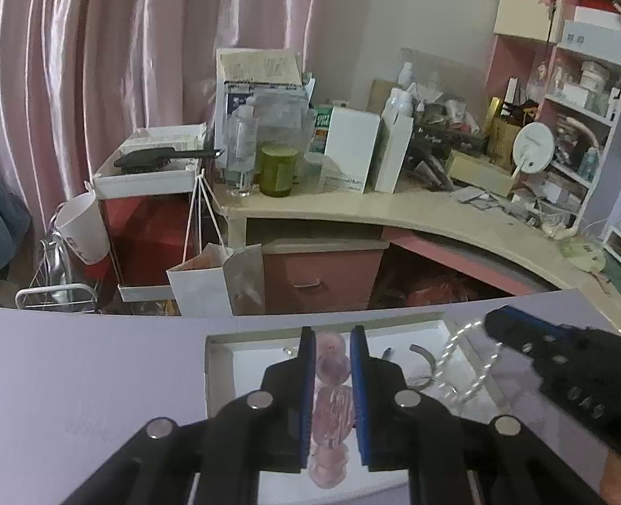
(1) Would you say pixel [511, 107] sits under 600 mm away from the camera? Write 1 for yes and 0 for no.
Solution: 0
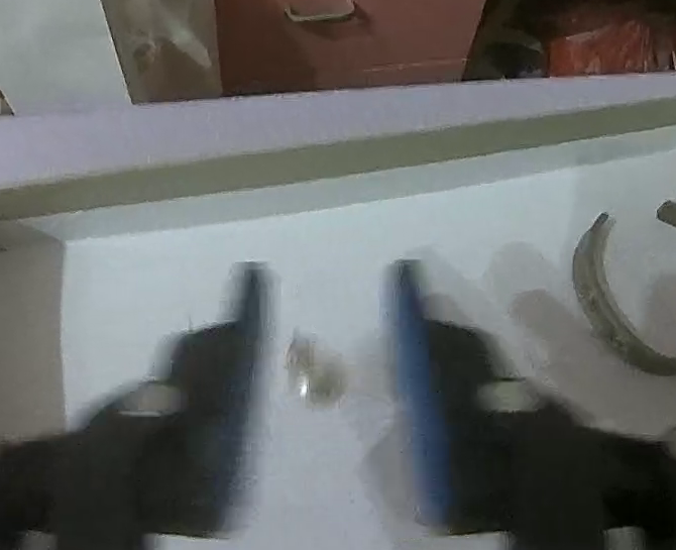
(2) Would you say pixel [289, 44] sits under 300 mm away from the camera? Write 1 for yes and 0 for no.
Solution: 0
